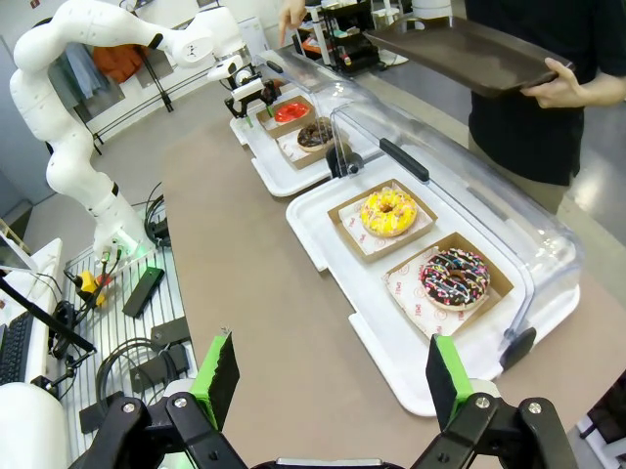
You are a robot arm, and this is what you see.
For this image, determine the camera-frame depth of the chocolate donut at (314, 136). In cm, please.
78.9 centimeters.
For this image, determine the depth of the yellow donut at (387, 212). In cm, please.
57.4 centimeters.
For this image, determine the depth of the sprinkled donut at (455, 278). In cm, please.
45.0 centimeters.
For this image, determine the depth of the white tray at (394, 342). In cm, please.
45.7 centimeters.
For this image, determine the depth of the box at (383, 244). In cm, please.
56.6 centimeters.
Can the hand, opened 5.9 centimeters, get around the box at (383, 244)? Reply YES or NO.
NO.
